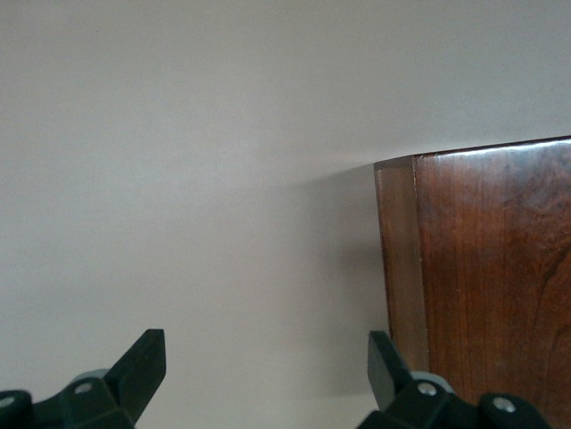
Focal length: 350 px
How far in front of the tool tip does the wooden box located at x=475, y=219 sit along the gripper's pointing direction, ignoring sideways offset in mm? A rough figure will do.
Estimated 209 mm.

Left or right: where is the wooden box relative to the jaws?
Confirmed: right.

